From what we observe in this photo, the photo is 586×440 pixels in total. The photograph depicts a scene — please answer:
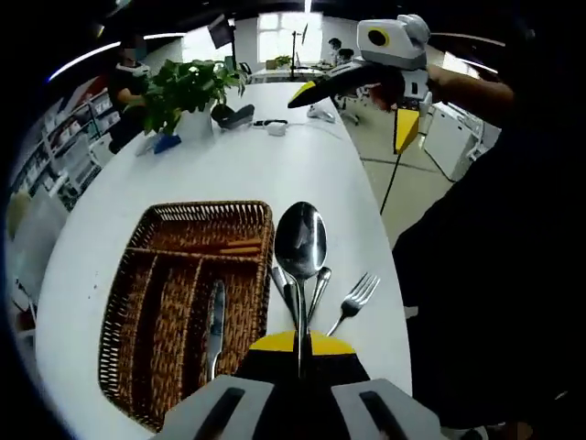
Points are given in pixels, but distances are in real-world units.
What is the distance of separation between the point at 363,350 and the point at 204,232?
0.997 feet

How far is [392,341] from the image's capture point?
21.2cm

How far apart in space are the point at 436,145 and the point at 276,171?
2.468 metres

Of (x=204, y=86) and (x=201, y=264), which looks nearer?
(x=201, y=264)

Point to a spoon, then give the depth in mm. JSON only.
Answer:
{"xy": [301, 240], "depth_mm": 140}

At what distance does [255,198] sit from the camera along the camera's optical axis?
1.175 ft

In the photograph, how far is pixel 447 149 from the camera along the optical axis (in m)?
1.624

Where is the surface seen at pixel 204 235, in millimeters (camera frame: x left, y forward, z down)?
(167, 296, -4)

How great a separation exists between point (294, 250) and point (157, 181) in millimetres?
500

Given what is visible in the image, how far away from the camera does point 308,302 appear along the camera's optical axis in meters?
0.244

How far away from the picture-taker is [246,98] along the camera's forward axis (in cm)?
88.2

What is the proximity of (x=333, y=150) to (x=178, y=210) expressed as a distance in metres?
0.403

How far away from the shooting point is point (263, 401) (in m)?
0.045

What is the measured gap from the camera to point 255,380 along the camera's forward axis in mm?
55

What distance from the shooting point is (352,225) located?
0.326 m

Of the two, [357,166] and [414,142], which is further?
[414,142]

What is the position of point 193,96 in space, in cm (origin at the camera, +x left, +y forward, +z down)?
(32.1, 38.2, -41.2)

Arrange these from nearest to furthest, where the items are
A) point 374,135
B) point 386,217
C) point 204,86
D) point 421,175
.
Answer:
point 204,86 < point 386,217 < point 421,175 < point 374,135
